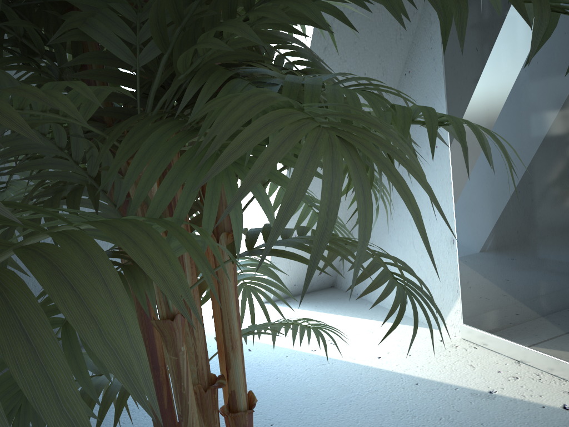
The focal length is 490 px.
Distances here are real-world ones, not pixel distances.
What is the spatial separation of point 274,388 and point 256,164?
157cm

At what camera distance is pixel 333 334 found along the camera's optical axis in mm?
2080

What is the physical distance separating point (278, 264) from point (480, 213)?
3.54 ft

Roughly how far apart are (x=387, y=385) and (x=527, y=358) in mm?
471

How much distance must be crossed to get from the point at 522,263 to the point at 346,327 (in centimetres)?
83

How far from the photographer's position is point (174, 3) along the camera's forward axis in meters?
0.39

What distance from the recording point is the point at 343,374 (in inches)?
67.0

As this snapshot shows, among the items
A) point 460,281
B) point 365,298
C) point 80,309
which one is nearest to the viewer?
point 80,309

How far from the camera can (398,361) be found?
69.2 inches

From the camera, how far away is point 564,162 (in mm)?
1397

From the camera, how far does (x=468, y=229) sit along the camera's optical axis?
178cm

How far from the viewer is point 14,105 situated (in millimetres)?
302

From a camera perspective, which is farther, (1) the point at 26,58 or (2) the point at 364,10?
(2) the point at 364,10

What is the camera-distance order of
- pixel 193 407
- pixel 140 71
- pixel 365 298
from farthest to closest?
pixel 365 298
pixel 193 407
pixel 140 71

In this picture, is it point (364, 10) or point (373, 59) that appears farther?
point (373, 59)

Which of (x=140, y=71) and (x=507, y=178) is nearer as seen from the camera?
(x=140, y=71)

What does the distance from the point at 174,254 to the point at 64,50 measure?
0.33 metres

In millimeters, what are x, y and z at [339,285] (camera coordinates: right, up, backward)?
(308, -401, -2745)

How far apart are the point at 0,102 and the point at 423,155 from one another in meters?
1.86

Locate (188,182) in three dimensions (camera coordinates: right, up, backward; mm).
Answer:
(-71, 23, -364)

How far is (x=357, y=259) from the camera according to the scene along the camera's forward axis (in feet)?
0.74

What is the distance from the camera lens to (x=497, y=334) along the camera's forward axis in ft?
5.66

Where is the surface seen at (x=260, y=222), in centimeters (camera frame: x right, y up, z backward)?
(-12, -5, -248)
